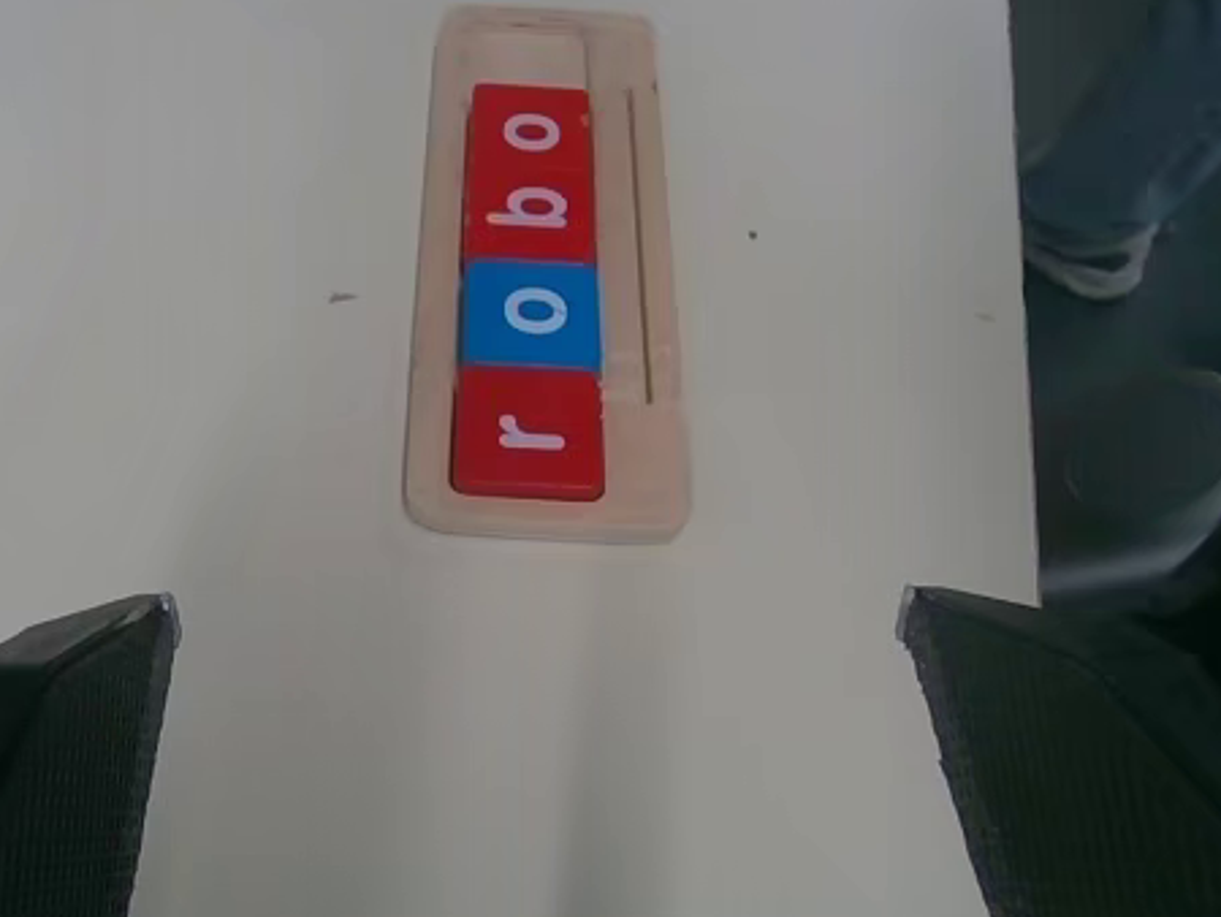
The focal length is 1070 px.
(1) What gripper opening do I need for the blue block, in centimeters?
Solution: approximately 3.1 centimetres
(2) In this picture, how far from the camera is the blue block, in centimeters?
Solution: approximately 24.2 centimetres
